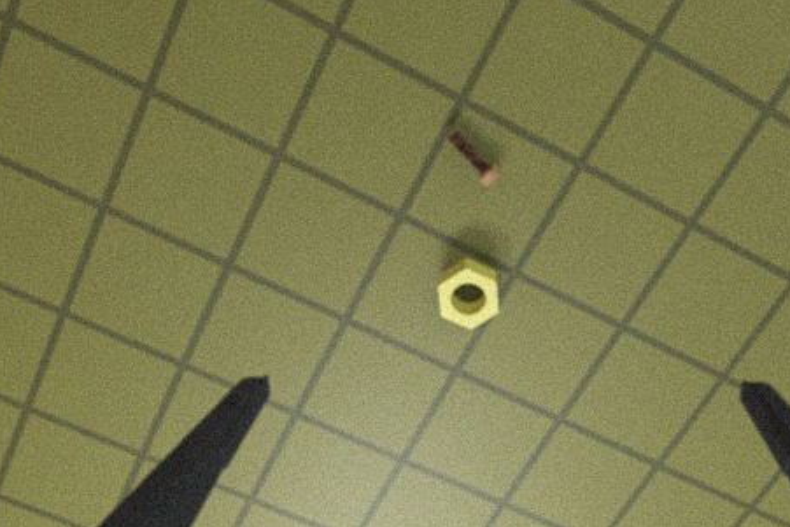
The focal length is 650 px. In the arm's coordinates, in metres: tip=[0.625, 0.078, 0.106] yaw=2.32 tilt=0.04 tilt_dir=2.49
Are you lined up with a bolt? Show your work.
Bolt: at (475, 158)
Spot straight below the gripper: (488, 156)
Offset right in the image ≈ -0.005 m
Offset up in the image ≈ 0.001 m
Image right, in the arm's axes = (cos(yaw), sin(yaw)) = (cos(2.32), sin(2.32)) = (-0.681, 0.732)
Image up, in the arm's axes = (-sin(yaw), cos(yaw)) = (-0.732, -0.681)
Move = offset right × image right + offset up × image up = -0.005 × (-0.681, 0.732) + 0.001 × (-0.732, -0.681) = (0.003, -0.004) m
Target = tip + move = (0.625, 0.078) + (0.003, -0.004) = (0.628, 0.074) m
Distance to move = √(0.003² + (-0.004)²) = 0.005 m
Lined up (within 0.02 m)? 0.005 < 0.02, so yes
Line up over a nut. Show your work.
Nut: at (459, 307)
Spot straight below the gripper: (488, 156)
Offset right in the image ≈ -0.013 m
Offset up in the image ≈ -0.070 m
Image right, in the arm's axes = (cos(yaw), sin(yaw)) = (cos(2.32), sin(2.32)) = (-0.681, 0.732)
Image up, in the arm's axes = (-sin(yaw), cos(yaw)) = (-0.732, -0.681)
Move = offset right × image right + offset up × image up = -0.013 × (-0.681, 0.732) + (-0.070) × (-0.732, -0.681) = (0.060, 0.038) m
Target = tip + move = (0.625, 0.078) + (0.060, 0.038) = (0.685, 0.116) m
Distance to move = √(0.060² + 0.038²) = 0.071 m
Lined up to begin with (within 0.02 m)? 0.071 ≥ 0.02, so no
